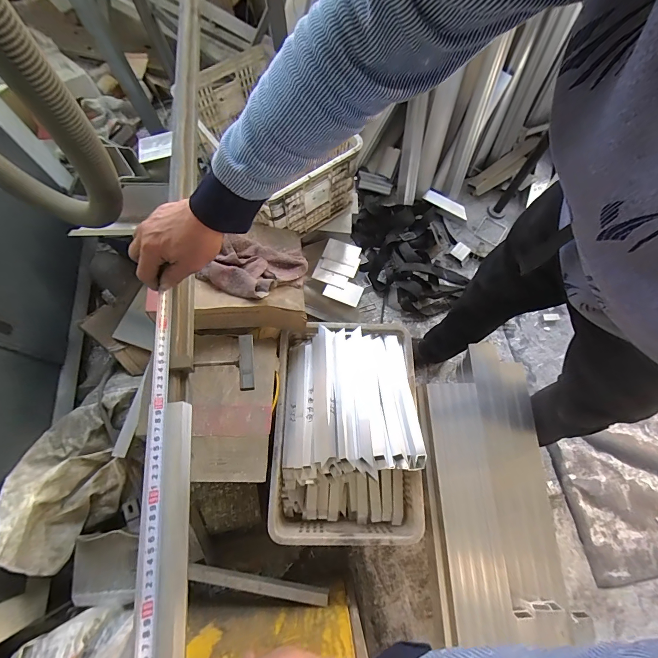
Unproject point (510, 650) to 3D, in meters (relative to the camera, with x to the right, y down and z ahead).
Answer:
(0.137, 0.242, 0.257)

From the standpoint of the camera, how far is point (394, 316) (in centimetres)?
126.6

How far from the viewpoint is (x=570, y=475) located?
1079 millimetres

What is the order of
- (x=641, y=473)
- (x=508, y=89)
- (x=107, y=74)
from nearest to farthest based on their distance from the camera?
1. (x=641, y=473)
2. (x=508, y=89)
3. (x=107, y=74)

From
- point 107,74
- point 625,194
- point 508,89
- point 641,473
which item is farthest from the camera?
point 107,74

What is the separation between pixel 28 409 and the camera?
90.6 centimetres

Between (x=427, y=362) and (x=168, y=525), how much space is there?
942mm

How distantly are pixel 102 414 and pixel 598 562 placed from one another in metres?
1.49

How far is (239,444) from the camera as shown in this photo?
0.78 metres

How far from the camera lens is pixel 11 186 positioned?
0.71 metres

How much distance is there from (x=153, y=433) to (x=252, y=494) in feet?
2.14

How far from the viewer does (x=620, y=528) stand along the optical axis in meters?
1.02

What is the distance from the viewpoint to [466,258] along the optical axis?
133.0 centimetres

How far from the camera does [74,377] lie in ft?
3.40

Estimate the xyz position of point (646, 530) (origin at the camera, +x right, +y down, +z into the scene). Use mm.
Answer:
(959, 607, 1014)

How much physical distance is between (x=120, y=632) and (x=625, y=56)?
3.839 ft

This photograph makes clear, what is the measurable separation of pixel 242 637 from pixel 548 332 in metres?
1.28

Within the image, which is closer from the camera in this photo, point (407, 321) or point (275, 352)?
point (275, 352)

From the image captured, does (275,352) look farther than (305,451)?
Yes

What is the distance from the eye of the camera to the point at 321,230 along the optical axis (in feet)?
3.77

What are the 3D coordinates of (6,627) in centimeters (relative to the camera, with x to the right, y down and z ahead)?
(-70.6, 65.3, 77.0)

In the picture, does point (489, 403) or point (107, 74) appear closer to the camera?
point (489, 403)

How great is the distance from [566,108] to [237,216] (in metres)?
0.32
